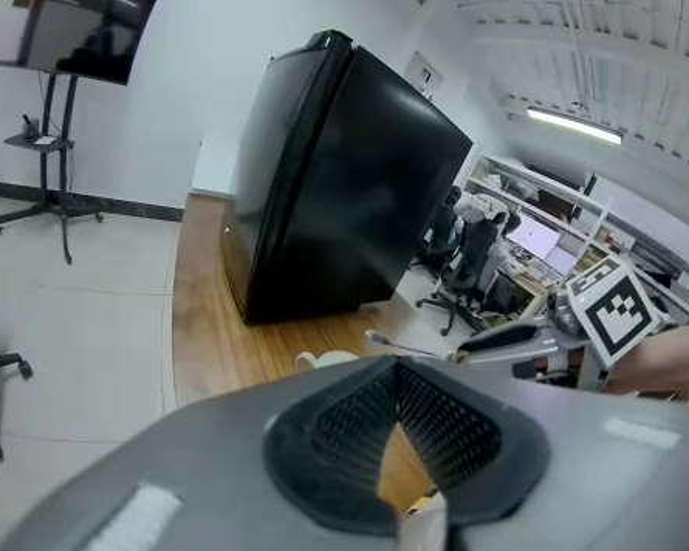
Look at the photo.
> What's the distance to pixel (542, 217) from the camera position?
Roughly 2224 millimetres from the viewpoint.
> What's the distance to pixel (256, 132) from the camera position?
Roughly 389 millimetres from the viewpoint.
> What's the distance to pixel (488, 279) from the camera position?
Roughly 1660 millimetres from the viewpoint.
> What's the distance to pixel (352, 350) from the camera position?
Roughly 480 millimetres from the viewpoint.
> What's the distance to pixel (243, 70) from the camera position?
Roughly 1273 millimetres from the viewpoint.
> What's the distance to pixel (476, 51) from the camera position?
Roughly 1645 millimetres from the viewpoint.
